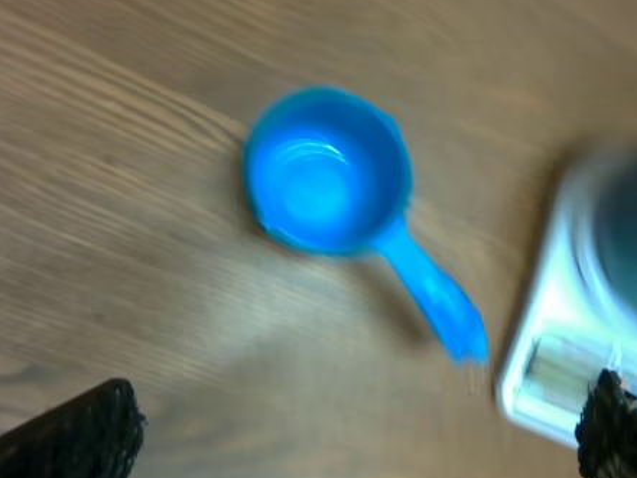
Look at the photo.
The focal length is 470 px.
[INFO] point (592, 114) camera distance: 0.36 m.
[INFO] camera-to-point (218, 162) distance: 0.28 m.
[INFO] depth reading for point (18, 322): 0.25 m.
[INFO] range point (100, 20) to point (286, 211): 0.15 m.
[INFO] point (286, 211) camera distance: 0.28 m.
